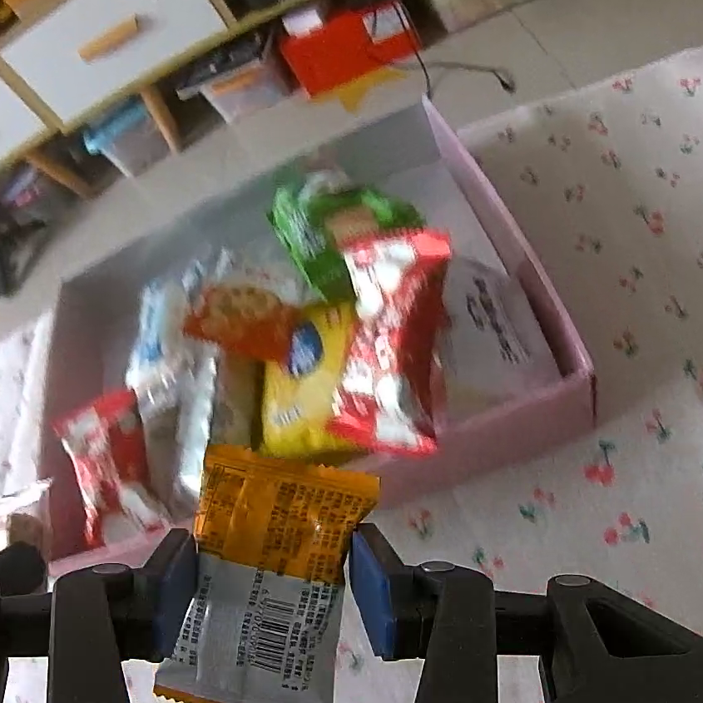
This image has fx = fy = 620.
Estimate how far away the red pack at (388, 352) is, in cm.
22.4
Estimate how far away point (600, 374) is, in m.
0.23
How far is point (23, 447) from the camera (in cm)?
39.2
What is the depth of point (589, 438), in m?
0.22
